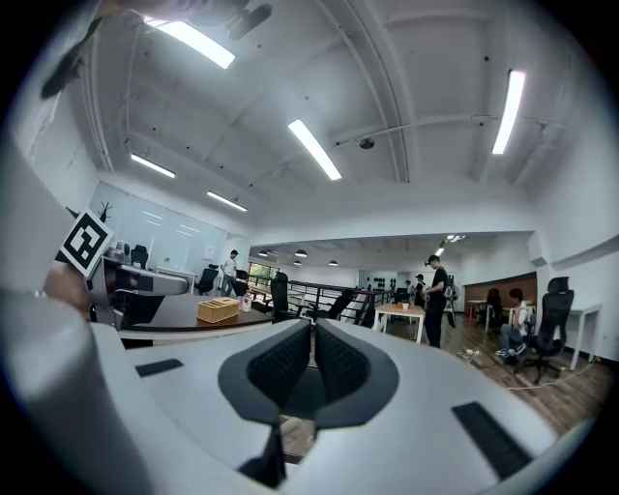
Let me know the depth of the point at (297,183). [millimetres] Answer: Approximately 3957 mm
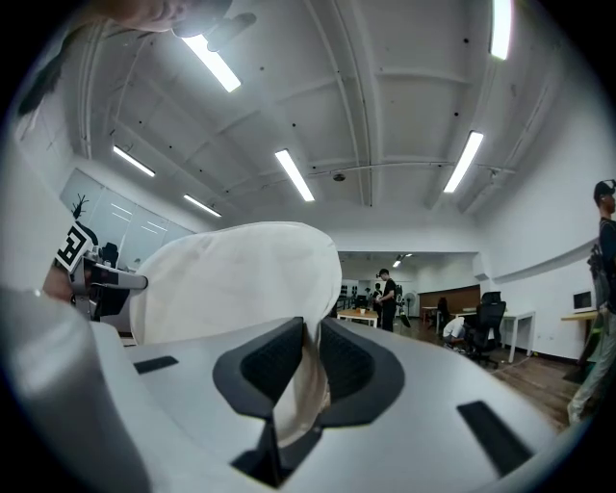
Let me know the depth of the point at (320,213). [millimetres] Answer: Approximately 4018 mm
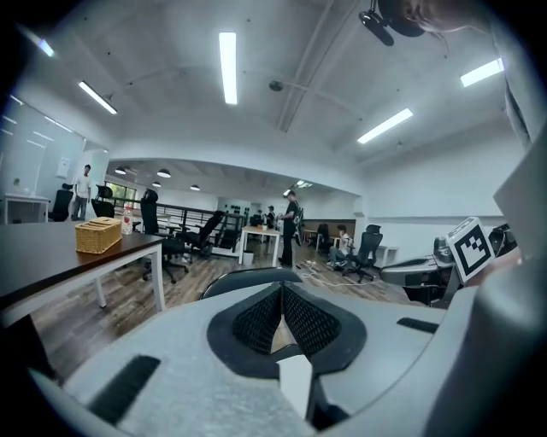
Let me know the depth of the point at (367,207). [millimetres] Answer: Approximately 3438 mm
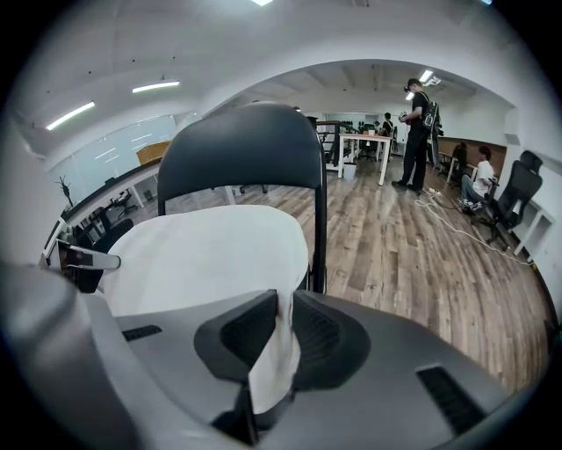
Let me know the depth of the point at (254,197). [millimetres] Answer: Approximately 1772 mm
